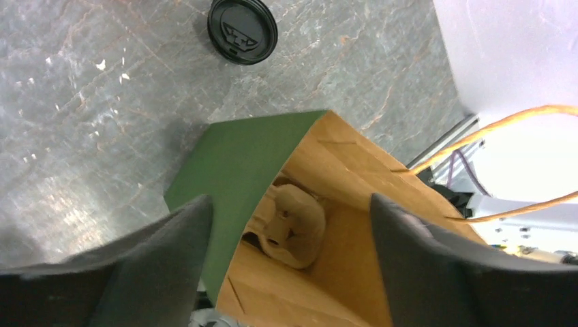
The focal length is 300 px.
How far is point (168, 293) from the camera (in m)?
0.096
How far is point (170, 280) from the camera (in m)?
0.097
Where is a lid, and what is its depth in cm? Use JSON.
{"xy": [241, 25], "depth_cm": 38.3}
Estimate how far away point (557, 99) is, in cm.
55.0
